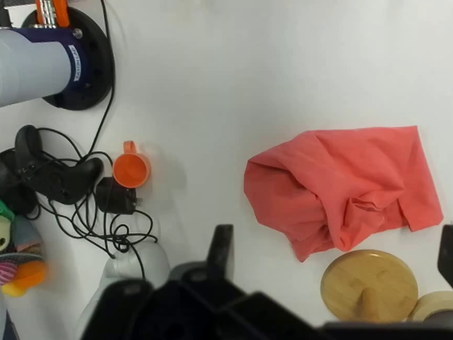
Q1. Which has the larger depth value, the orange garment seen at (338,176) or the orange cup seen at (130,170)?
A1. As for the orange garment seen at (338,176) and the orange cup seen at (130,170), the farther away is the orange cup.

